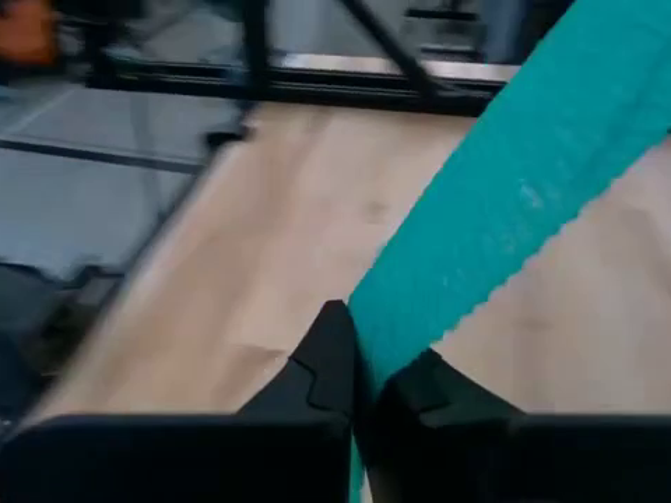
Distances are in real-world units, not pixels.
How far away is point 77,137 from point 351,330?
8.752 ft

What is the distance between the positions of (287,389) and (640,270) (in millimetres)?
403

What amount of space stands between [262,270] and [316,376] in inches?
12.25

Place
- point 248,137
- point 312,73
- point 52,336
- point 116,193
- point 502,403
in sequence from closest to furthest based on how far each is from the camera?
point 502,403 < point 52,336 < point 248,137 < point 312,73 < point 116,193

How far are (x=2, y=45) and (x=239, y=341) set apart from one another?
134.04 inches

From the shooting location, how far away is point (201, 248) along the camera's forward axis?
1.287 ft

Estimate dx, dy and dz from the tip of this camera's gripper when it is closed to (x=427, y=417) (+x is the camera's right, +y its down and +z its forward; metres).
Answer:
(0.008, 0.003, -0.052)

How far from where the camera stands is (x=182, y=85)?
635mm

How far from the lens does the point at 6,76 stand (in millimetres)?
2794

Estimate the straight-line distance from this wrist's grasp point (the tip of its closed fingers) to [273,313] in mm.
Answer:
235

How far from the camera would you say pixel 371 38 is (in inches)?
21.52

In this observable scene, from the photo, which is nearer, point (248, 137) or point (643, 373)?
point (643, 373)

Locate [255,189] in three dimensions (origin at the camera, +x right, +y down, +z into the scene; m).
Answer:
(-0.084, -0.064, 0.461)

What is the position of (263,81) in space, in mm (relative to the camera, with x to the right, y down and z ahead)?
(-99, -232, 607)

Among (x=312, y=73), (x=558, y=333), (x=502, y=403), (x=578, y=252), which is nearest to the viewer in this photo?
(x=502, y=403)

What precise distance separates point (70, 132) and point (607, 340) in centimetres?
269.0

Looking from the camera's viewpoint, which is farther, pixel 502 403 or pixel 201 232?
pixel 201 232

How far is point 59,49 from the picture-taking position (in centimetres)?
278.6

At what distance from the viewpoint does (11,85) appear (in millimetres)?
2812

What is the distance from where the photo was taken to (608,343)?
0.322 metres

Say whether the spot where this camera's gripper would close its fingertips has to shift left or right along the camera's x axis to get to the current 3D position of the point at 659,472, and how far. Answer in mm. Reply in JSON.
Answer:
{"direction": "right", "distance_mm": 21}

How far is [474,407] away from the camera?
0.197 ft

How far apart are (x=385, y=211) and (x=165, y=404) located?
0.843 ft

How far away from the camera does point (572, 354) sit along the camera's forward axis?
1.031ft

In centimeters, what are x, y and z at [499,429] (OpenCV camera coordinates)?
(1.4, 1.6, 4.0)

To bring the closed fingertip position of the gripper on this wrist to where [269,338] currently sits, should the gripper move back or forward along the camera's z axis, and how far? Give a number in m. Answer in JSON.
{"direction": "forward", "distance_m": 0.209}
